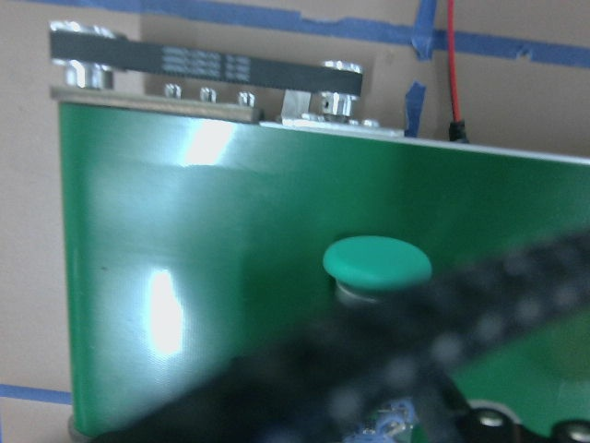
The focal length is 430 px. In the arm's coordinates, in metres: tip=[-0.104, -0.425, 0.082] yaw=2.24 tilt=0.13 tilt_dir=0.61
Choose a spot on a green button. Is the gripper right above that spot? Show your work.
Green button: pixel (367, 262)
Where the gripper would land: (330, 376)
Offset right in the picture ≈ 0.016 m
Offset up in the picture ≈ 0.040 m
Picture right, in the arm's axes = (cos(yaw), sin(yaw)) = (cos(2.24), sin(2.24)) = (-0.620, 0.784)
Picture up, in the arm's axes = (-sin(yaw), cos(yaw)) = (-0.784, -0.620)
Move = offset right × picture right + offset up × picture up = 0.016 × (-0.620, 0.784) + 0.040 × (-0.784, -0.620) = (-0.041, -0.012) m
New position = tip + move = (-0.104, -0.425) + (-0.041, -0.012) = (-0.145, -0.437) m
Length of the move = √((-0.041)² + (-0.012)²) = 0.043 m
Lined up (within 0.02 m)? 0.043 ≥ 0.02, so no
